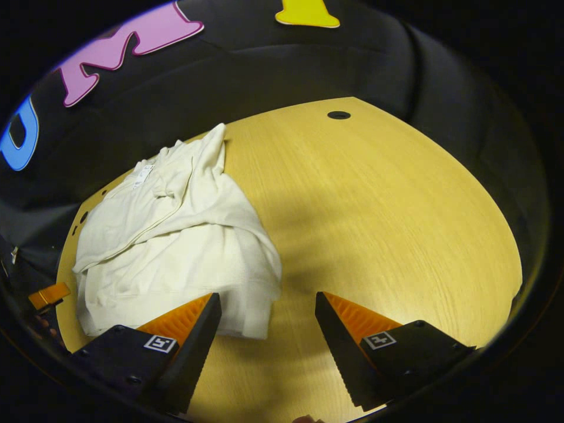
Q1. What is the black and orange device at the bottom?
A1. Gripper

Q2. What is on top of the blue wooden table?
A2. The table is light yellow-brown, not blue; cream-coloured clothing is on it.

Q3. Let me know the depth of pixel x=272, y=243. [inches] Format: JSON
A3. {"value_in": 8.5}

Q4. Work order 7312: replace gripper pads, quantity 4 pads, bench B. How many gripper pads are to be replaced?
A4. The work order calls for 4 pads.

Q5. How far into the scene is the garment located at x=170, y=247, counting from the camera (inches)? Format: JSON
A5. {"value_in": 8.7}

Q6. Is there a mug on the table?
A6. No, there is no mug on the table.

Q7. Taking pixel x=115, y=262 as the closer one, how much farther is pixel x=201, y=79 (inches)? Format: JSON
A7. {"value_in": 2.9}

